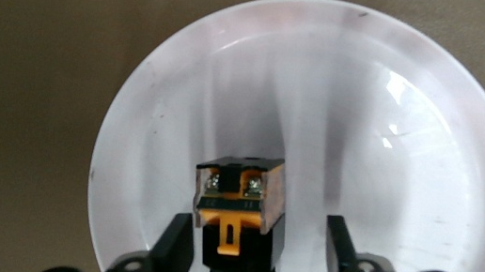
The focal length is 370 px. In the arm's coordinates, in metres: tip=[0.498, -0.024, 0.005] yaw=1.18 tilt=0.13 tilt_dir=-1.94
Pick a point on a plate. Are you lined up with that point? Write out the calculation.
Plate: pixel (393, 142)
Going straight down, the gripper lands at: (262, 233)
Error right in the image ≈ 0.059 m
Error up in the image ≈ 0.041 m
Image right, in the arm's axes = (cos(yaw), sin(yaw)) = (cos(1.18), sin(1.18)) = (0.381, 0.925)
Image up, in the arm's axes = (-sin(yaw), cos(yaw)) = (-0.925, 0.381)
Move = error right × image right + error up × image up = 0.059 × (0.381, 0.925) + 0.041 × (-0.925, 0.381) = (-0.015, 0.070) m
Goal = tip + move = (0.498, -0.024) + (-0.015, 0.070) = (0.483, 0.046) m
Length of the move = √((-0.015)² + 0.070²) = 0.072 m
Lined up (within 0.02 m)? 0.072 ≥ 0.02, so no
